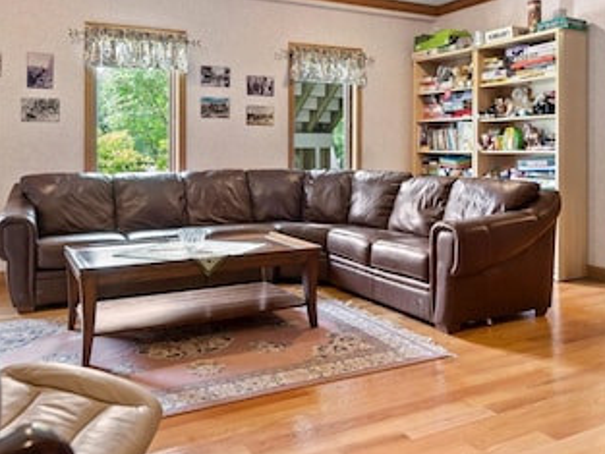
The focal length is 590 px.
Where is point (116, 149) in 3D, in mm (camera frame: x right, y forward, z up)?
(-1591, 5054, 675)

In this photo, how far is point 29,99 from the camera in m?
4.60

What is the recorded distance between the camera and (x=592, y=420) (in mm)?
2401

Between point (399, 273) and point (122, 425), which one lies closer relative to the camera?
point (122, 425)

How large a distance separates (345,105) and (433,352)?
351 centimetres

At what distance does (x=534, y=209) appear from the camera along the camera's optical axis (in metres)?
3.69

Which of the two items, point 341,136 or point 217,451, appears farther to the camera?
point 341,136

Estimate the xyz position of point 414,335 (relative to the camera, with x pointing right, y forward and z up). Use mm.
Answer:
(634, 3433, -597)

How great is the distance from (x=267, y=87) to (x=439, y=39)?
179cm

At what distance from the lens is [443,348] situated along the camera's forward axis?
3.22 metres

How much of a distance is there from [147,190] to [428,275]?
238 cm

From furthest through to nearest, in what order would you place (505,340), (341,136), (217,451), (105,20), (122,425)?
(341,136)
(105,20)
(505,340)
(217,451)
(122,425)

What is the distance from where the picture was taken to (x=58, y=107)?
471 cm

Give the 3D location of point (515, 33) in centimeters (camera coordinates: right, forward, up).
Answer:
(181, 489, 165)

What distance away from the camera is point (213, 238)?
396cm

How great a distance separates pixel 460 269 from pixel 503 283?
1.34 ft

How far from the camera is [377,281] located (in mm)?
3991

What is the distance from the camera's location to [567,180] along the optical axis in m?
4.66

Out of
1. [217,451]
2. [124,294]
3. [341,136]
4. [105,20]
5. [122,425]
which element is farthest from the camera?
[341,136]

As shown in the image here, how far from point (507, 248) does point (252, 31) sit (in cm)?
316

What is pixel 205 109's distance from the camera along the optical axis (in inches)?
207

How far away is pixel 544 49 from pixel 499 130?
98cm
